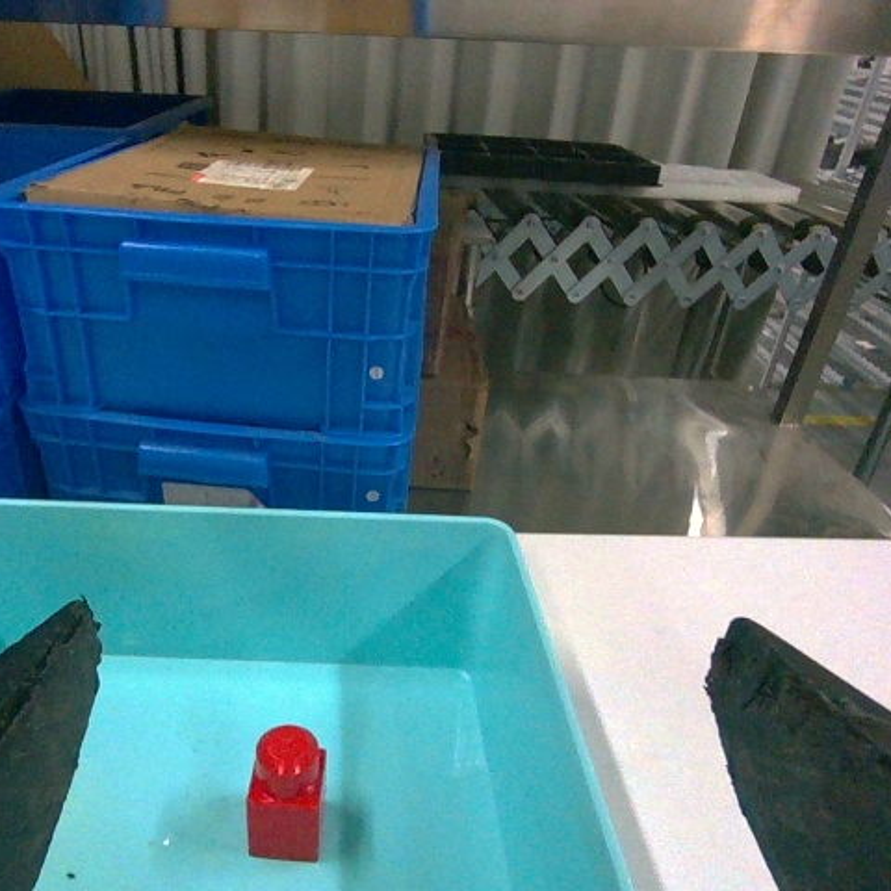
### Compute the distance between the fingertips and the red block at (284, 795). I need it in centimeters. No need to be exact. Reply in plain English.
The Euclidean distance from the gripper fingertips to the red block at (284, 795) is 24 centimetres.

